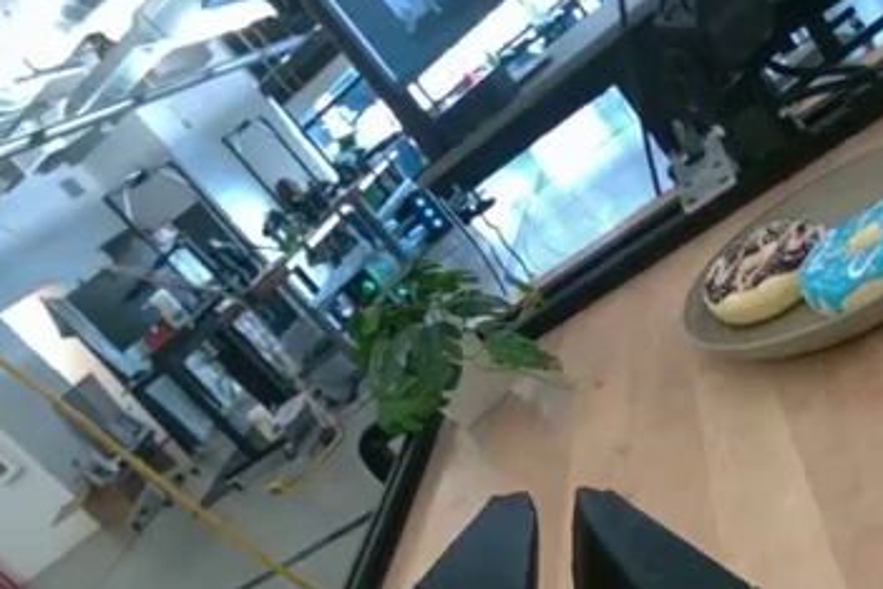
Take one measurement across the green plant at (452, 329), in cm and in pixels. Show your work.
Physical span ~ 12.8 cm
Opposite edges: (365, 369), (509, 304)
Span in the image = sqrt((509 - 365)**2 + (369 - 304)**2) = 158 px
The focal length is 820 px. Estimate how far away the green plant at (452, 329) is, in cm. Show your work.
Distance from the camera = focal length * physical span / span in the image = 820 * 12.8 / 158 = 66.4 cm
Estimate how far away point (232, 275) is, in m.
4.147
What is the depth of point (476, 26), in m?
1.166
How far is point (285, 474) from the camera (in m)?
3.696
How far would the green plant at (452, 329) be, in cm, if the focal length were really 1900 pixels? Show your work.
Distance from the camera = focal length * physical span / span in the image = 1900 * 12.8 / 158 = 153.9 cm
